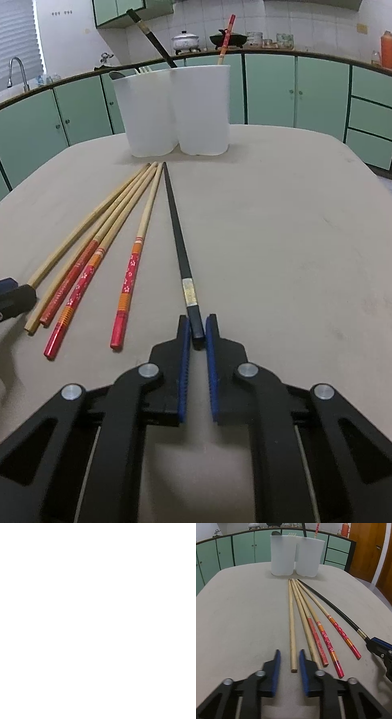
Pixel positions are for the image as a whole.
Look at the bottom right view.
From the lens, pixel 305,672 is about 8 cm away.
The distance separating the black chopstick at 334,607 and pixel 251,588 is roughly 19 cm.
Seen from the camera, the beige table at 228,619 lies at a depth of 16 cm.
